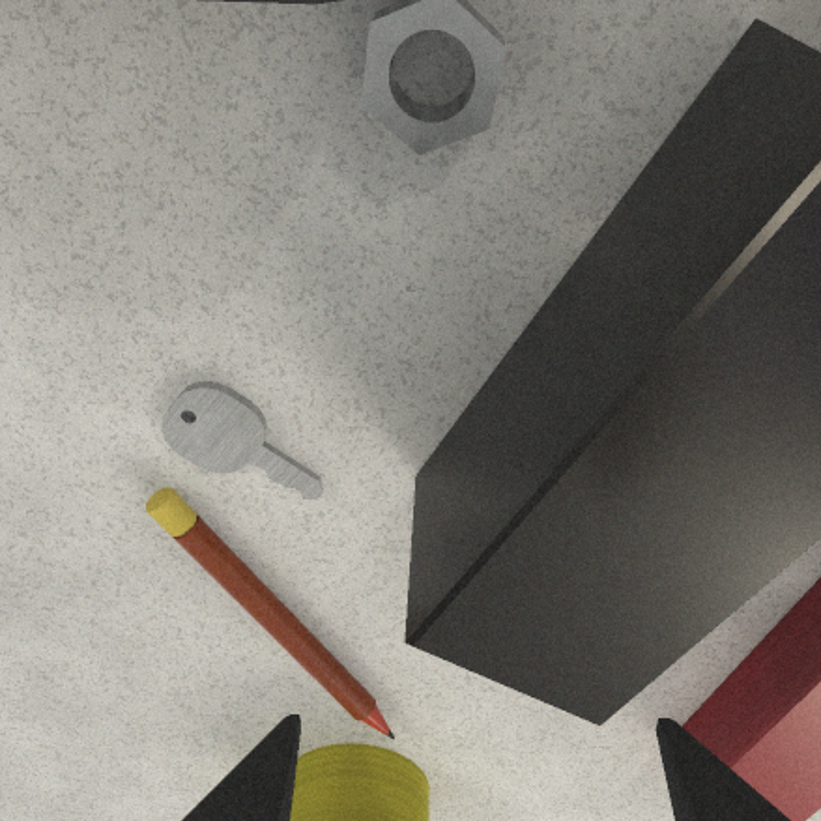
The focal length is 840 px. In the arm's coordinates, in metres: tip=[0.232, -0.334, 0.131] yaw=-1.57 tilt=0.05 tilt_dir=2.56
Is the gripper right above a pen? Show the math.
Pen: pixel (262, 604)
Going straight down, the gripper lands at: (475, 587)
Gap right in the picture ≈ -0.060 m
Gap up in the picture ≈ -0.063 m
Picture right, in the arm's axes = (cos(yaw), sin(yaw)) = (cos(-1.57), sin(-1.57)) = (0.001, -1.000)
Picture up, in the arm's axes = (-sin(yaw), cos(yaw)) = (1.000, 0.001)
Move = gap right · picture right + gap up · picture up = -0.060 · (0.001, -1.000) + (-0.063) · (1.000, 0.001) = (-0.063, 0.060) m
Target = tip + move = (0.232, -0.334) + (-0.063, 0.060) = (0.169, -0.274) m
Length of the move = √((-0.063)² + 0.060²) = 0.087 m
Lined up (within 0.02 m)? 0.087 ≥ 0.02, so no
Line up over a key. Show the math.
Key: pixel (230, 436)
Going straight down, the gripper lands at: (475, 587)
Gap right in the picture ≈ -0.064 m
Gap up in the picture ≈ -0.006 m (measured parallel to the ground, though from here the point appears above the landing spot)
Picture right, in the arm's axes = (cos(yaw), sin(yaw)) = (cos(-1.57), sin(-1.57)) = (0.001, -1.000)
Picture up, in the arm's axes = (-sin(yaw), cos(yaw)) = (1.000, 0.001)
Move = gap right · picture right + gap up · picture up = -0.064 · (0.001, -1.000) + (-0.006) · (1.000, 0.001) = (-0.006, 0.064) m
Target = tip + move = (0.232, -0.334) + (-0.006, 0.064) = (0.226, -0.270) m
Length of the move = √((-0.006)² + 0.064²) = 0.064 m
Lined up already (within 0.02 m)? 0.064 ≥ 0.02, so no
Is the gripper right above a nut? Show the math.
Nut: pixel (419, 116)
Going straight down, the gripper lands at: (475, 587)
Gap right in the picture ≈ -0.013 m
Gap up in the picture ≈ 0.078 m
Picture right, in the arm's axes = (cos(yaw), sin(yaw)) = (cos(-1.57), sin(-1.57)) = (0.001, -1.000)
Picture up, in the arm's axes = (-sin(yaw), cos(yaw)) = (1.000, 0.001)
Move = gap right · picture right + gap up · picture up = -0.013 · (0.001, -1.000) + 0.078 · (1.000, 0.001) = (0.078, 0.013) m
Target = tip + move = (0.232, -0.334) + (0.078, 0.013) = (0.310, -0.321) m
Length of the move = √(0.078² + 0.013²) = 0.079 m
Lined up (within 0.02 m)? 0.079 ≥ 0.02, so no
